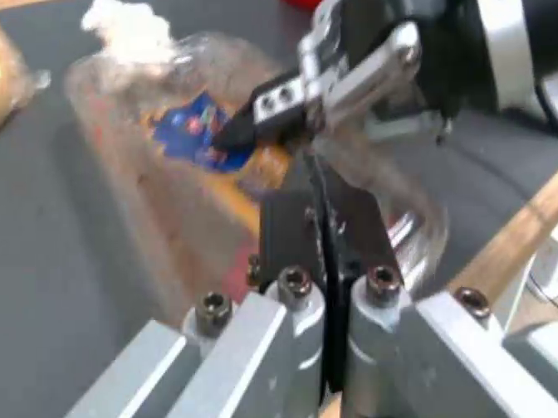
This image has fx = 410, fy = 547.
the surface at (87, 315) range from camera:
17cm
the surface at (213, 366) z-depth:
7cm
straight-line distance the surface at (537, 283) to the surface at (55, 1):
130cm
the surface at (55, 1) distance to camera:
37cm
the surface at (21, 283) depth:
17cm
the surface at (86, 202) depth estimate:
21cm
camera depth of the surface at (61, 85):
28cm
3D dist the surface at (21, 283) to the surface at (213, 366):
14cm
